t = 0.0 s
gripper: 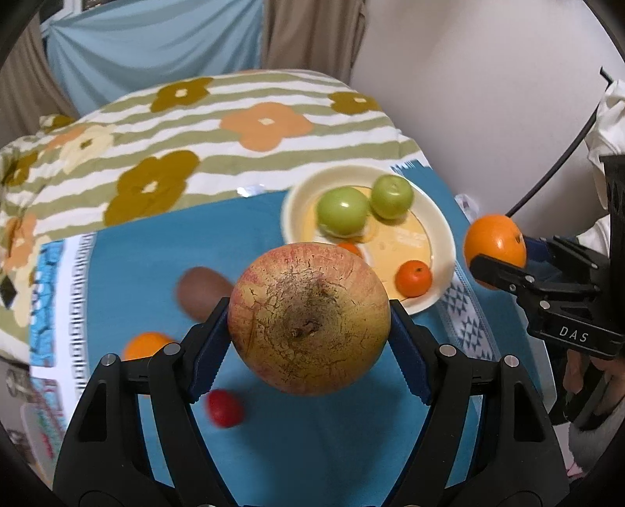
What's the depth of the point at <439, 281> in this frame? 9 in
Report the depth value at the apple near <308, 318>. 3 in
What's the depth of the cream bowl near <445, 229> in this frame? 10 in
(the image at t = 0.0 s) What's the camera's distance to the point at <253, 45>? 40 in
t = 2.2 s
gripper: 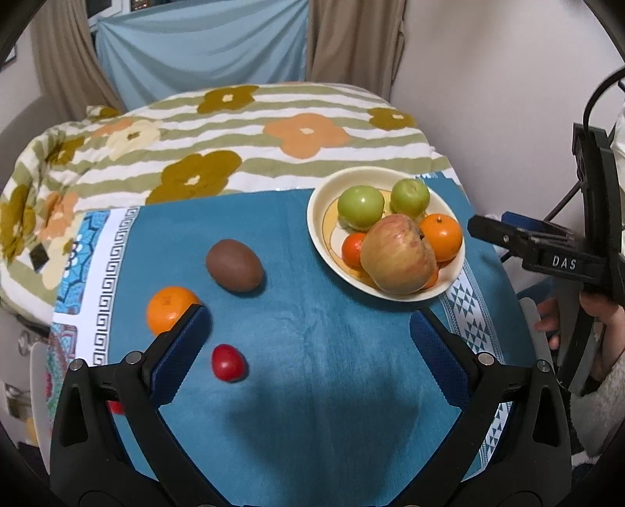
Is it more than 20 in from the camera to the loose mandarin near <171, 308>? no
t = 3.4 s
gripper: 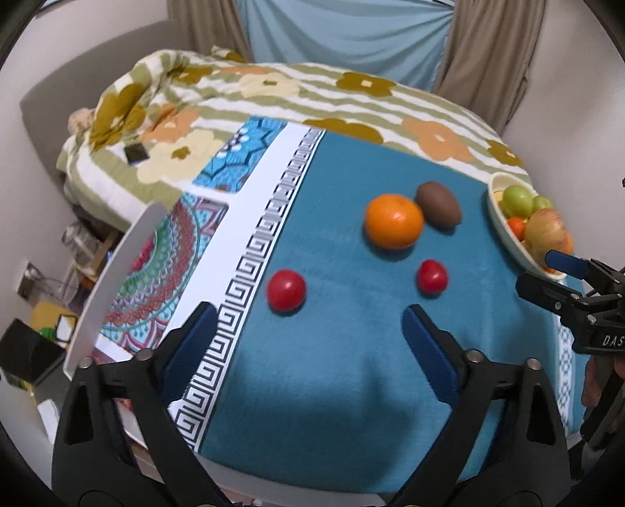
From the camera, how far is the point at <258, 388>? 6 in
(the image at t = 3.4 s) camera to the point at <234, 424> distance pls 5 in
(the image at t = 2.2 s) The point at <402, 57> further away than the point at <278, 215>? yes
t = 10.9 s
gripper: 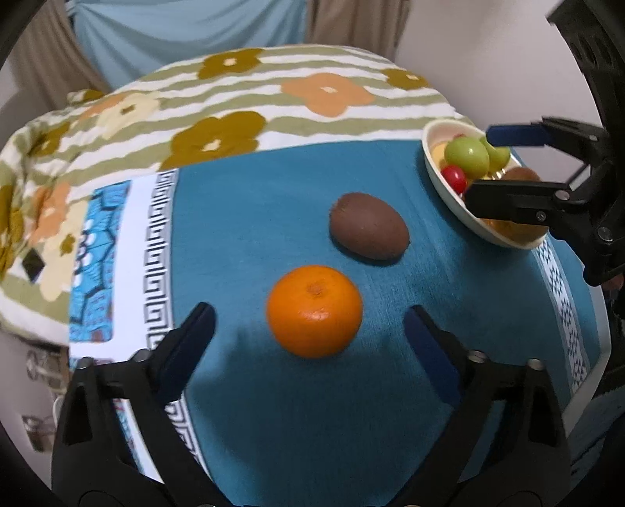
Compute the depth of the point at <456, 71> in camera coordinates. 29 in
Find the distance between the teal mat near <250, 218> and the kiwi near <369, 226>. 4 in
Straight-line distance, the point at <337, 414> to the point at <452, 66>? 49 in
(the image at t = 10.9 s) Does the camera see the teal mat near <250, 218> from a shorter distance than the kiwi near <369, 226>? no
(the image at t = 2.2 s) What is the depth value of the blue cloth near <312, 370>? 8 in
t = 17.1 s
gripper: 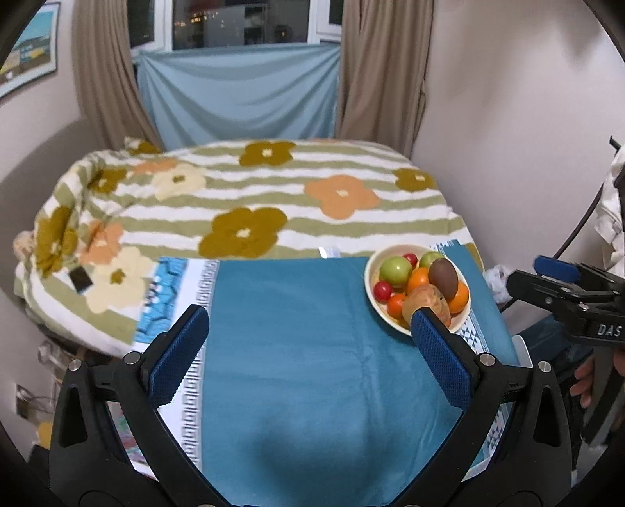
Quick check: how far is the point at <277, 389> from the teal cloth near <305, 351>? 3 in
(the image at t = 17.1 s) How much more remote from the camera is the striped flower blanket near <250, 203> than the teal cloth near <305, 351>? 21 in
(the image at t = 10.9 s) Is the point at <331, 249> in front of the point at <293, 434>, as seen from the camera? no
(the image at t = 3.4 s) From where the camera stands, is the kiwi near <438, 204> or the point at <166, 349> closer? the point at <166, 349>
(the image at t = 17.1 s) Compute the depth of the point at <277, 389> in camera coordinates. 11 in
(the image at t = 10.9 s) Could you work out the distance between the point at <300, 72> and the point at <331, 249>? 31 in
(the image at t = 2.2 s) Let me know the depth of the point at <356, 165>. 27 in
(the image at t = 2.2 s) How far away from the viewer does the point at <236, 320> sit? 9 in
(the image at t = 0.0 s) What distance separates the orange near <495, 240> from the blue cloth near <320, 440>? 8 in
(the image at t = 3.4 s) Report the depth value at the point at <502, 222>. 9 in
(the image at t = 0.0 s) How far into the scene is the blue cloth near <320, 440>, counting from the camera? 6 in
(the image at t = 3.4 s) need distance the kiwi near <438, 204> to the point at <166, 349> 11 in
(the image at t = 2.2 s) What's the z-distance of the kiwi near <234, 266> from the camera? 9 in
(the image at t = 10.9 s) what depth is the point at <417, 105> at 26 in
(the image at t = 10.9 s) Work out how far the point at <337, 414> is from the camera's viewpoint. 5 in
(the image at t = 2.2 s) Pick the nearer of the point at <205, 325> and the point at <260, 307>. the point at <205, 325>
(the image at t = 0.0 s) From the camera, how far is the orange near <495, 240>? 5 in
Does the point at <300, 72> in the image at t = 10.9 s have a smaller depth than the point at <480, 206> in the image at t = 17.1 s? yes
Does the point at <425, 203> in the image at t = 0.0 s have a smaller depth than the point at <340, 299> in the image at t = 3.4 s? no
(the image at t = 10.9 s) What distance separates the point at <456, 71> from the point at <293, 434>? 50 in
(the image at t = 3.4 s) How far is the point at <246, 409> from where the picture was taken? 6 in
